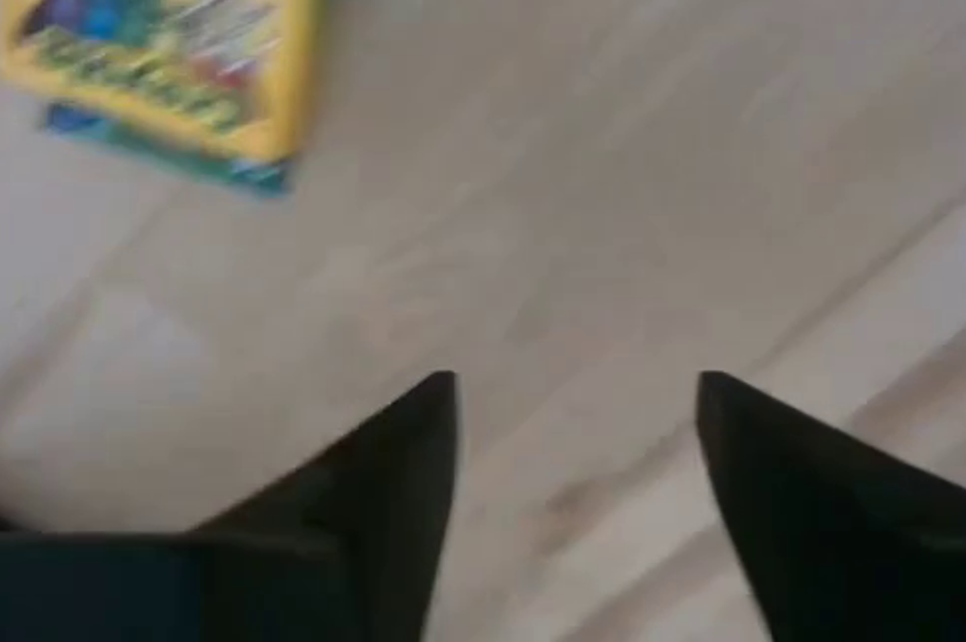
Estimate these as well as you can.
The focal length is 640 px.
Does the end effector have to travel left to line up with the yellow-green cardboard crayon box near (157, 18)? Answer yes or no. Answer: yes
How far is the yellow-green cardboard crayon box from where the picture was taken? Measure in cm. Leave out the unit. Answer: 15.7
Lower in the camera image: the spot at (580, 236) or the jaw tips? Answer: the jaw tips
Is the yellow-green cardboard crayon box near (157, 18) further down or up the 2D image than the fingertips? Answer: up
